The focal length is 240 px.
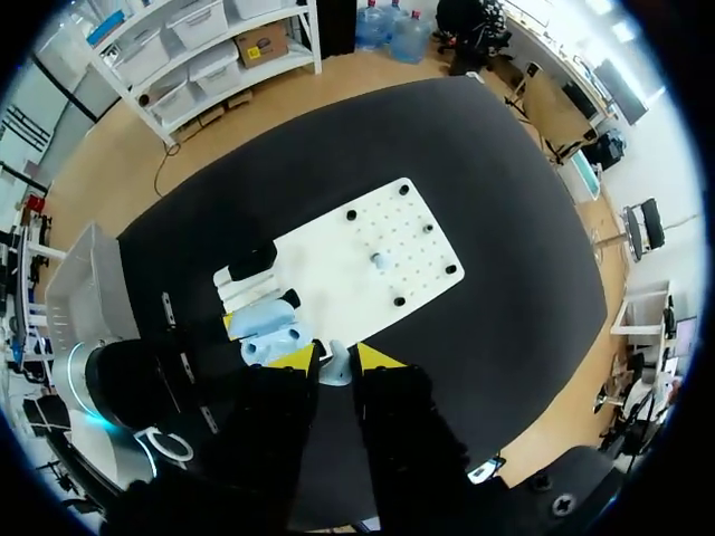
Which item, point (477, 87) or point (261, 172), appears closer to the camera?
point (261, 172)

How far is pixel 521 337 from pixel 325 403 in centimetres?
30.1

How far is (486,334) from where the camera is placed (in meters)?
0.275

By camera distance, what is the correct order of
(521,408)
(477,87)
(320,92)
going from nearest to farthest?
(521,408)
(477,87)
(320,92)

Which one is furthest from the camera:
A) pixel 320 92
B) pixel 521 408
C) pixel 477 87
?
pixel 320 92

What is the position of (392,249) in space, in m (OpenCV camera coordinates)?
(0.060, -0.014, 0.289)

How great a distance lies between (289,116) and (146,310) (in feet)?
4.334

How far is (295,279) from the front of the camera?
0.919 feet

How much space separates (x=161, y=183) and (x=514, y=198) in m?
1.718

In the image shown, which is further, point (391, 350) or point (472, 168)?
point (472, 168)

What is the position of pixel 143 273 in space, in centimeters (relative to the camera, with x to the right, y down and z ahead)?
(-32.8, 2.0, 28.4)

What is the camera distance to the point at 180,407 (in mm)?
136

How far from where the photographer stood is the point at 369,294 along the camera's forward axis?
278mm

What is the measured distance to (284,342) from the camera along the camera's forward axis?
5.74 inches

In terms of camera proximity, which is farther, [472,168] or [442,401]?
[472,168]

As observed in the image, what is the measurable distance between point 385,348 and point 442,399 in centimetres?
11.6

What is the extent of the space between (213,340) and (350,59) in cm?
196.6

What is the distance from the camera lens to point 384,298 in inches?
10.93

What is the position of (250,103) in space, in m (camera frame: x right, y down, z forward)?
(-0.616, -1.047, 1.226)

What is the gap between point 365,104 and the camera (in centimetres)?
33.9

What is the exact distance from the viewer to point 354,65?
1.295 meters

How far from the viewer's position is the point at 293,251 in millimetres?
287

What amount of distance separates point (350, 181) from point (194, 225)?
0.776 feet
